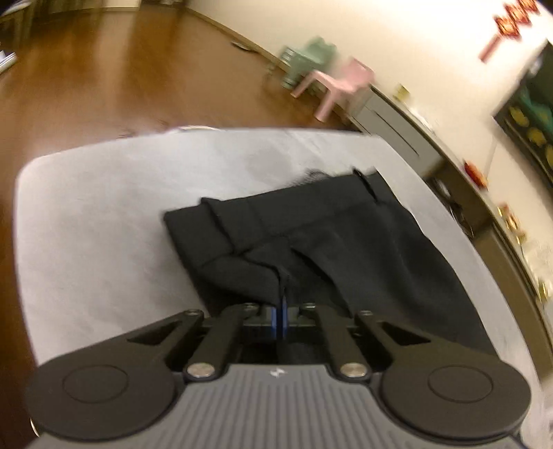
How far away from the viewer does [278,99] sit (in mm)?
1734

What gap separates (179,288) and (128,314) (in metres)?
0.043

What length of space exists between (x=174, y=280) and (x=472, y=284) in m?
0.505

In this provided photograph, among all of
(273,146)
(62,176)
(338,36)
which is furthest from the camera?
(338,36)

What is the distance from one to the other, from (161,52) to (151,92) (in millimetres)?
819

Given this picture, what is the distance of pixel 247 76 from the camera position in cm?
181.7

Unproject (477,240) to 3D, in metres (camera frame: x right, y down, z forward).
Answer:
(1.137, 0.036, 1.166)

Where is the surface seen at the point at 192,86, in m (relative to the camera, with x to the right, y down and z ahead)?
(-0.540, -0.937, 1.389)

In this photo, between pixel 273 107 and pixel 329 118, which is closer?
pixel 273 107

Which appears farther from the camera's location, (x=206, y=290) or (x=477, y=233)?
(x=477, y=233)

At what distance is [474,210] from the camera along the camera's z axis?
1.348 metres

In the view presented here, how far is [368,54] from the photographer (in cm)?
165.5

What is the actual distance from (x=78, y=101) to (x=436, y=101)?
7.343 ft

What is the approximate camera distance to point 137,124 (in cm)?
100.0

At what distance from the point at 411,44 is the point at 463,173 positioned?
109.8 centimetres

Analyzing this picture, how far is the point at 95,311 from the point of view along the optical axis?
136mm

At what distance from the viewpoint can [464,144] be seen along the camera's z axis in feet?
4.462

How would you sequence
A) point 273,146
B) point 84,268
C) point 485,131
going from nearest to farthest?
point 84,268, point 273,146, point 485,131

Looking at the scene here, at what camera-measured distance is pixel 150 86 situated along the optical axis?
1222 mm

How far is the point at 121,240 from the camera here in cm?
17.4

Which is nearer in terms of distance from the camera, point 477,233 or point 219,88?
point 477,233

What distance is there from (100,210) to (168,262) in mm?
77

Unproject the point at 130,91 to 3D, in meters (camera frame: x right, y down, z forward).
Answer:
(-0.832, -0.812, 1.129)
